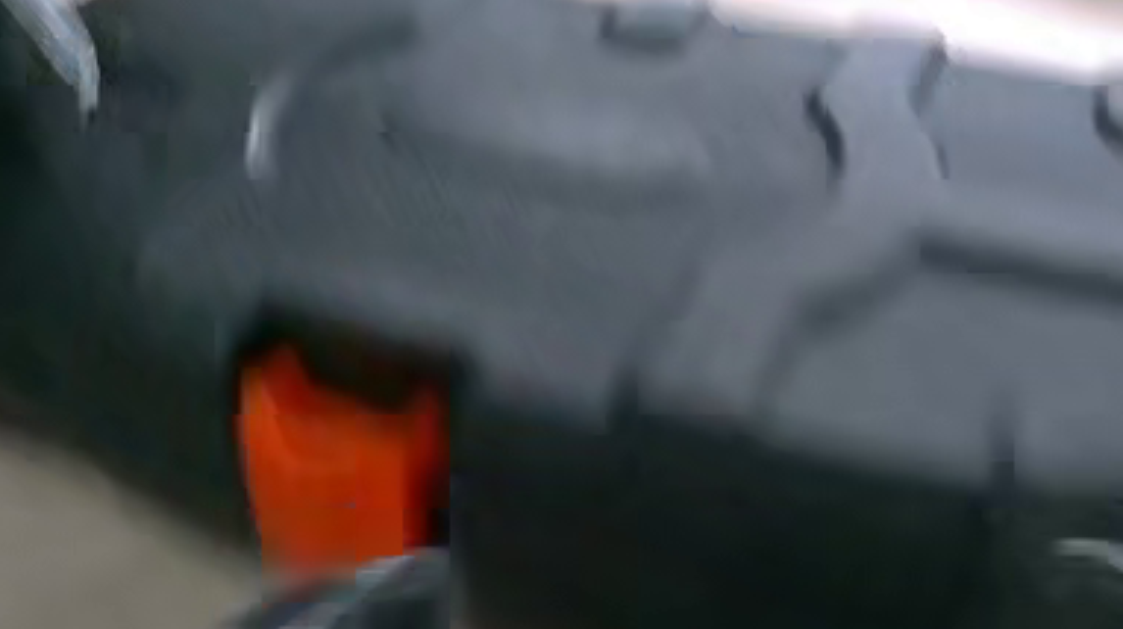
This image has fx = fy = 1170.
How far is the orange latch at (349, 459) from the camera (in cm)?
16.7
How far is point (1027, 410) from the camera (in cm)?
14.5
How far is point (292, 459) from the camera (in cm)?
15.5
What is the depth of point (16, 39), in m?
0.197
